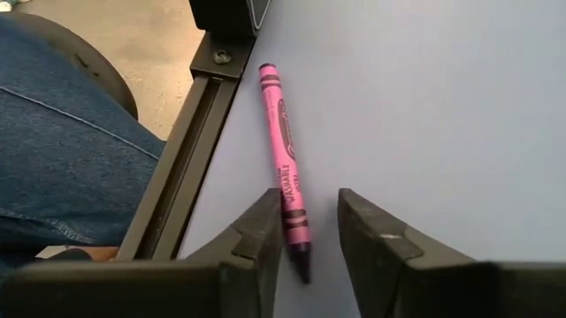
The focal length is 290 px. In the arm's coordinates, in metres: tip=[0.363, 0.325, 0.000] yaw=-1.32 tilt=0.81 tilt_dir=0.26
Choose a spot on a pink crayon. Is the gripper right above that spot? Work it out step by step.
Pink crayon: at (282, 140)
Spot straight below the gripper: (309, 208)
Offset right in the picture ≈ -0.010 m
Offset up in the picture ≈ 0.025 m
Picture right, in the arm's axes = (cos(yaw), sin(yaw)) = (cos(-1.32), sin(-1.32)) = (0.248, -0.969)
Picture up, in the arm's axes = (-sin(yaw), cos(yaw)) = (0.969, 0.248)
Move = offset right × picture right + offset up × picture up = -0.010 × (0.248, -0.969) + 0.025 × (0.969, 0.248) = (0.022, 0.016) m
Target = tip + move = (0.363, 0.325) + (0.022, 0.016) = (0.385, 0.341) m
Distance to move = √(0.022² + 0.016²) = 0.027 m
Lined up (within 0.02 m)? 0.027 ≥ 0.02, so no
